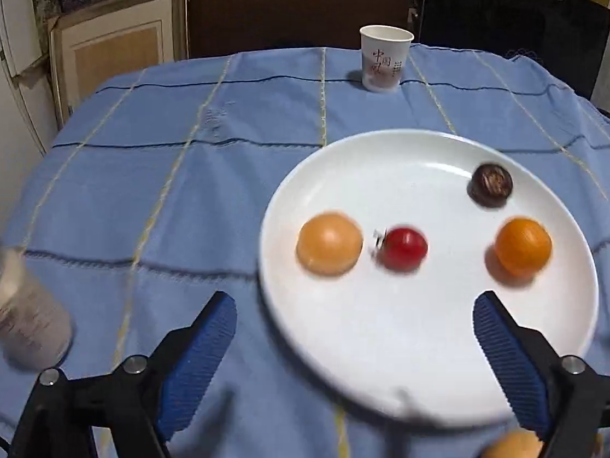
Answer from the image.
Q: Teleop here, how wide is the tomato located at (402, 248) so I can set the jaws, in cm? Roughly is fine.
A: It measures about 4 cm.
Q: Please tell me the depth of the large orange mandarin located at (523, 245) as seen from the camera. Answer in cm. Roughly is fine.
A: Maybe 22 cm.
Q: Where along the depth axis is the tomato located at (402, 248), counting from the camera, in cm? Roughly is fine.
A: It's about 23 cm away.
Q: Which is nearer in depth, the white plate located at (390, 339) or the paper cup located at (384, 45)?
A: Should be the white plate.
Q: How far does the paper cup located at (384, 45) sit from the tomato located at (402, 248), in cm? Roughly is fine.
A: Somewhere around 29 cm.
